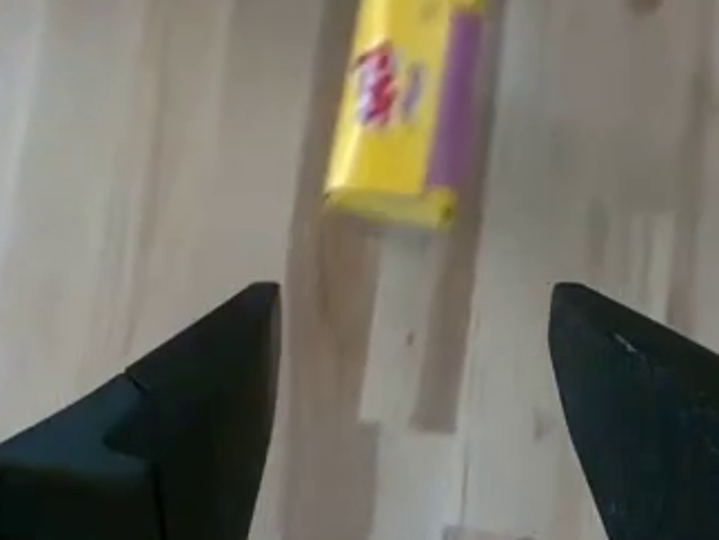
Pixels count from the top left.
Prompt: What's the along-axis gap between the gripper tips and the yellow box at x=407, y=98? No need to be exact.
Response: 11 centimeters

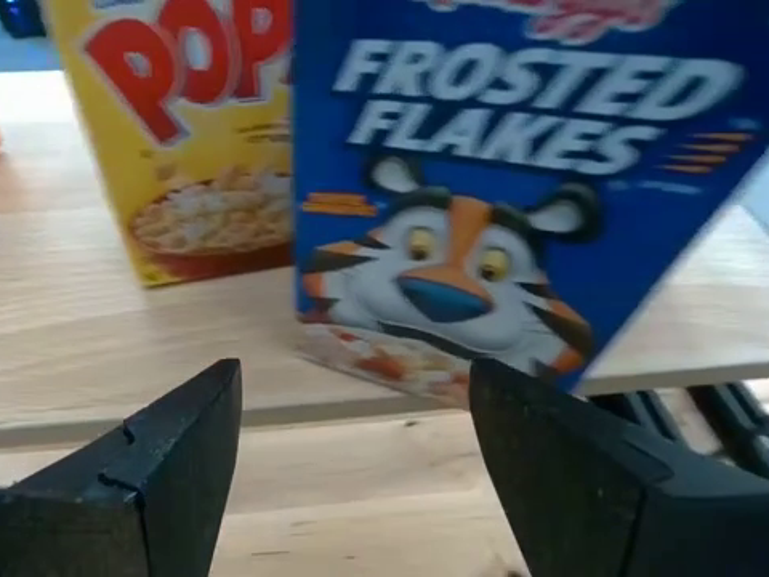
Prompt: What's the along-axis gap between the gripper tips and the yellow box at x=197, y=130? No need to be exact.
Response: 4 centimeters

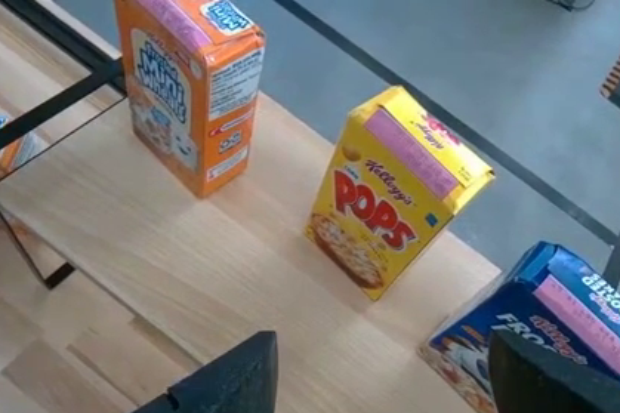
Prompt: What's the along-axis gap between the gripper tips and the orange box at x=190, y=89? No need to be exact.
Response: 17 centimeters

